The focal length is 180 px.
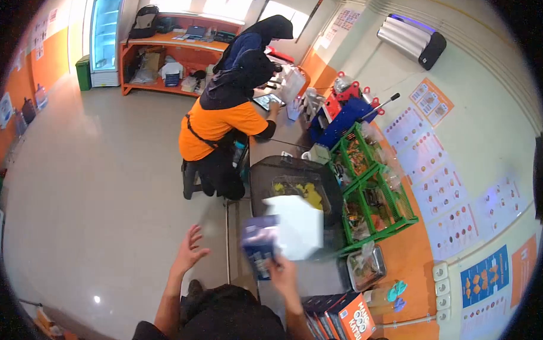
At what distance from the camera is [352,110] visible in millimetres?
980

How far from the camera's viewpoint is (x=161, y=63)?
1.937 m

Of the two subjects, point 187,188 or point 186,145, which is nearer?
point 186,145

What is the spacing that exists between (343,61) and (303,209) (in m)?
1.591

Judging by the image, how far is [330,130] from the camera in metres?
1.055

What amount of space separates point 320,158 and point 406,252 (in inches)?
32.17

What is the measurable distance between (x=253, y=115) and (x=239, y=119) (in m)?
0.077

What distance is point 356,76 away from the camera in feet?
4.208

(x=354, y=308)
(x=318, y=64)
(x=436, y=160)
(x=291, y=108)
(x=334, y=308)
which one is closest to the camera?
(x=354, y=308)

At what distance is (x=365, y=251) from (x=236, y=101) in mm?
1004

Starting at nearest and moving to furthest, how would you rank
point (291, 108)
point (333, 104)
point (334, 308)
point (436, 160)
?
1. point (334, 308)
2. point (436, 160)
3. point (333, 104)
4. point (291, 108)

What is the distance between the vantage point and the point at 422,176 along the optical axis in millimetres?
726

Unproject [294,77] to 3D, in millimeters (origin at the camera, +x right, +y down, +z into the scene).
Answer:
(186, -746, 1333)

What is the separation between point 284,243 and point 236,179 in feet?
3.490

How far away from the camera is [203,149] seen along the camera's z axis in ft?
3.480

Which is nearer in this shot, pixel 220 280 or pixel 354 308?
pixel 354 308

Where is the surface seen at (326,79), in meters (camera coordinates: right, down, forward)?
(0.541, -0.896, 1.588)

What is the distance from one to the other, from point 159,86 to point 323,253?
2.531 metres

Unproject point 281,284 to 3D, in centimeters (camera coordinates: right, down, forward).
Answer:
(2.5, 28.3, 39.0)

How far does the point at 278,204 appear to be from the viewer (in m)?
0.511

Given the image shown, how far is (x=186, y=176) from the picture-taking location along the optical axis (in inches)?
52.10

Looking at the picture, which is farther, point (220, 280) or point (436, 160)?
point (220, 280)

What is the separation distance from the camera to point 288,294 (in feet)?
1.219
